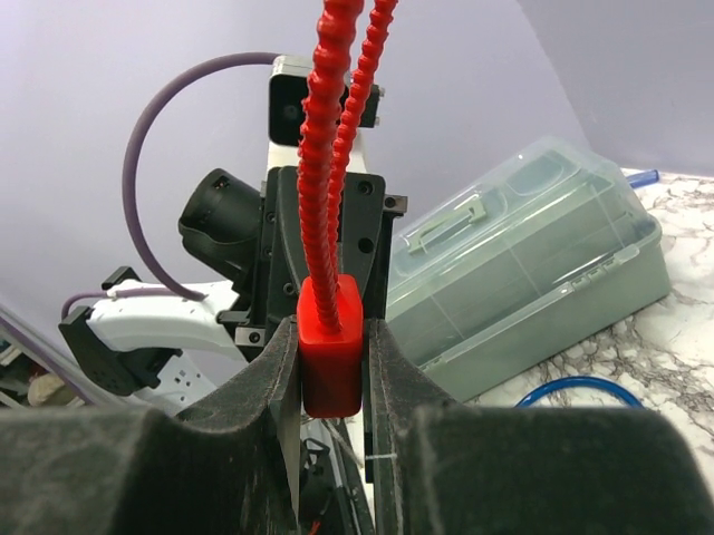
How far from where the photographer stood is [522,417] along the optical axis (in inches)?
1.34

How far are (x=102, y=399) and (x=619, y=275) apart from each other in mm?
809

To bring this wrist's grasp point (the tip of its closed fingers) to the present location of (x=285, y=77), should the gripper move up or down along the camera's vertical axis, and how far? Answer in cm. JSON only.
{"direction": "up", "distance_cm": 11.5}

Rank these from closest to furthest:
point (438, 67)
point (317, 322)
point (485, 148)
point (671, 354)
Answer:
point (317, 322) < point (671, 354) < point (438, 67) < point (485, 148)

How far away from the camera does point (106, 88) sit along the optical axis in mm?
693

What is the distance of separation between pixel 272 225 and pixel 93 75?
0.66 metres

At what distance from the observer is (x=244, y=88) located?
2.392ft

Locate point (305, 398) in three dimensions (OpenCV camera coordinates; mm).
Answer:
(-13, 29, 100)

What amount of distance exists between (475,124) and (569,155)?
1.012 ft

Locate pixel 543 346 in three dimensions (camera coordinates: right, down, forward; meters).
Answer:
(0.247, 0.102, 0.586)

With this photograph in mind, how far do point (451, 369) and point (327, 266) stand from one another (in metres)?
0.52

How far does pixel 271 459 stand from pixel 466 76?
2.788 ft

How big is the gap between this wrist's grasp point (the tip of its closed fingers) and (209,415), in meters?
0.08

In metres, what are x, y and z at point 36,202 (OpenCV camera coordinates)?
(-0.544, -0.115, 0.725)

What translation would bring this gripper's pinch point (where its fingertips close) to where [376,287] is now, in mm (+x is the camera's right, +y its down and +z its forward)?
(14, -11, 83)

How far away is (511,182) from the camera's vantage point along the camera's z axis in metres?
0.58

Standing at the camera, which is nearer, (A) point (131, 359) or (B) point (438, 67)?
(A) point (131, 359)

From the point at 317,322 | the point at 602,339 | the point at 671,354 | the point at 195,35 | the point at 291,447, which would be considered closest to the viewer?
the point at 291,447

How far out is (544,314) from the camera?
549mm

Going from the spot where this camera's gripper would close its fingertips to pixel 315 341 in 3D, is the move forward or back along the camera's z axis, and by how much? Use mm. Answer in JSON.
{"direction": "back", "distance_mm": 35}

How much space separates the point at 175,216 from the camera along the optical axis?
0.77m

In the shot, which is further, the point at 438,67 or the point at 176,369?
the point at 438,67

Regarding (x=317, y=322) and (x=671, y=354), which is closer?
(x=317, y=322)

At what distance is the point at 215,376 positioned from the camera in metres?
0.89

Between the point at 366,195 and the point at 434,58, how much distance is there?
0.67 m

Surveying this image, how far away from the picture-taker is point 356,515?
0.63 m

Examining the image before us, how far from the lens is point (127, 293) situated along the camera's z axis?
0.44 meters
